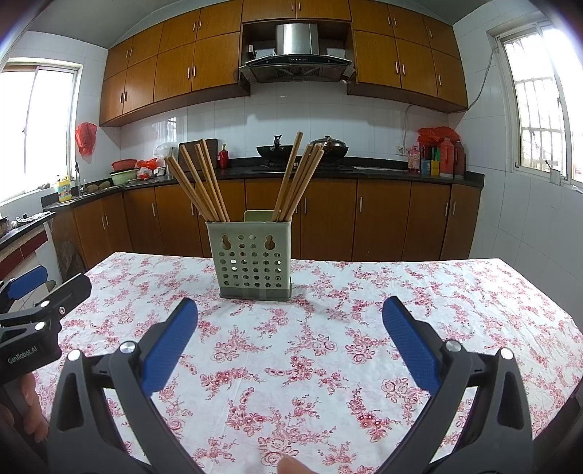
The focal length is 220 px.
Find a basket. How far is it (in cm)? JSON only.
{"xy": [251, 252], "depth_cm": 34.5}
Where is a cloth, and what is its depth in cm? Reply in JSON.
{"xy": [308, 377], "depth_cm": 22.7}
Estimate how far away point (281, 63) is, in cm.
126.9
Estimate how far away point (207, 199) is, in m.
0.306
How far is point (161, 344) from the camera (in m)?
0.072
